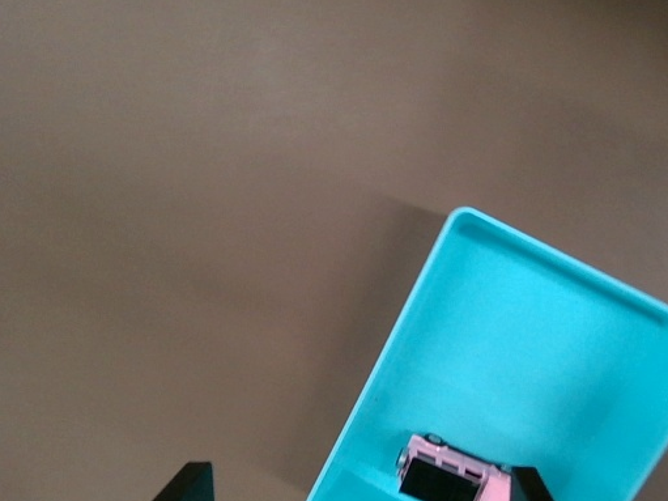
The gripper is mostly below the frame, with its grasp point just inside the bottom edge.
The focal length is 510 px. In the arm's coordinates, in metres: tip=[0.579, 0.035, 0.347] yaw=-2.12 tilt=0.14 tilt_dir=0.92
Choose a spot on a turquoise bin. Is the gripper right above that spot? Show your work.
Turquoise bin: pixel (524, 356)
Going straight down, the gripper lands at: (433, 320)
Offset right in the image: about 0.087 m
Offset up in the image: about -0.035 m
Image right, in the arm's axes = (cos(yaw), sin(yaw)) = (cos(-2.12), sin(-2.12)) = (-0.522, -0.853)
Image up, in the arm's axes = (-sin(yaw), cos(yaw)) = (0.853, -0.522)
Move = offset right * image right + offset up * image up = 0.087 * (-0.522, -0.853) + (-0.035) * (0.853, -0.522) = (-0.075, -0.056) m
New position = tip + move = (0.579, 0.035) + (-0.075, -0.056) = (0.504, -0.021) m
Distance to move = sqrt((-0.075)^2 + (-0.056)^2) = 0.094 m
Lined up (within 0.02 m)? 0.094 >= 0.02, so no
